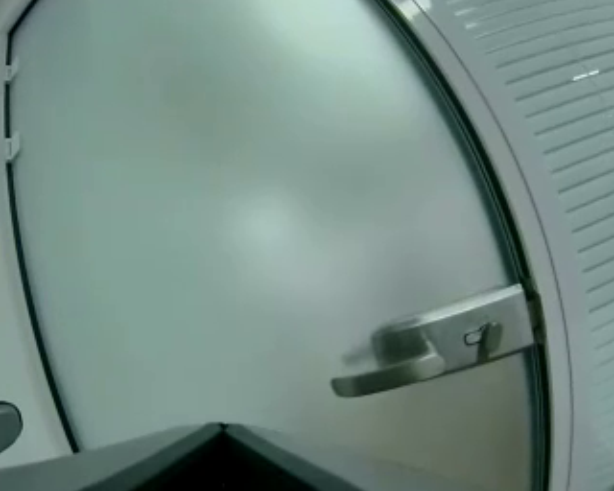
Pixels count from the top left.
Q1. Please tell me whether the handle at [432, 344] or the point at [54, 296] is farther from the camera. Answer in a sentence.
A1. Seen from the camera, of the handle at [432, 344] and the point at [54, 296] the further one is the point at [54, 296].

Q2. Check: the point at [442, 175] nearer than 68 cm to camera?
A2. Yes.

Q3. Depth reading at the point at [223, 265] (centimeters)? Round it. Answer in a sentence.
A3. The estimated depth of the point at [223, 265] from the camera is 38 cm.

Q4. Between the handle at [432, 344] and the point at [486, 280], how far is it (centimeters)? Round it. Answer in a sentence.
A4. distance from the point at [486, 280] to the handle at [432, 344] is roughly 9 cm

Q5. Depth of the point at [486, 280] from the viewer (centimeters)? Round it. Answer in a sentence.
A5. As far as I can tell, the point at [486, 280] is 31 cm from the camera.

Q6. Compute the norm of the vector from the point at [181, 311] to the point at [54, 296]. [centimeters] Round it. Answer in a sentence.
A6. The point at [54, 296] lies at a distance from the point at [181, 311] of about 36 cm.

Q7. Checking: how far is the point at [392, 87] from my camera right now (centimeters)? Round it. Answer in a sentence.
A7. The point at [392, 87] has a depth from the camera of 34 cm.

